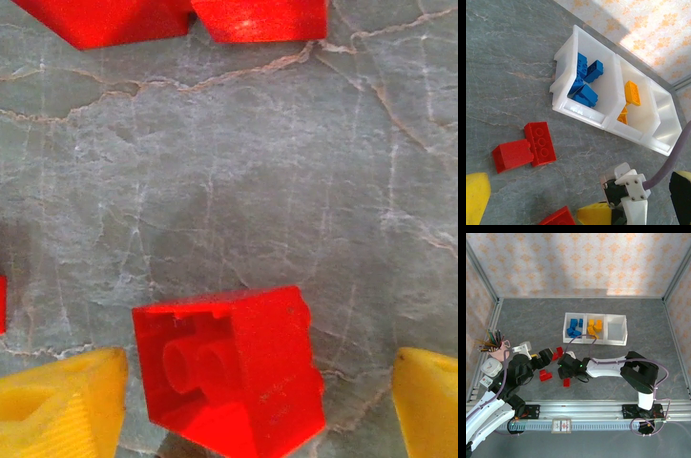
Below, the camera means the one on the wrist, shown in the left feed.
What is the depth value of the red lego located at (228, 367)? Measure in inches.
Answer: 3.2 inches
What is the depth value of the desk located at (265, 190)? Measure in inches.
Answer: 4.1 inches
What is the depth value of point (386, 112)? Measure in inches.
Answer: 3.8 inches
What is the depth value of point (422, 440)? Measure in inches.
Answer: 3.0 inches
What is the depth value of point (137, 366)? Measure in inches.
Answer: 4.5 inches
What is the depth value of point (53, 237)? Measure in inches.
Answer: 4.9 inches
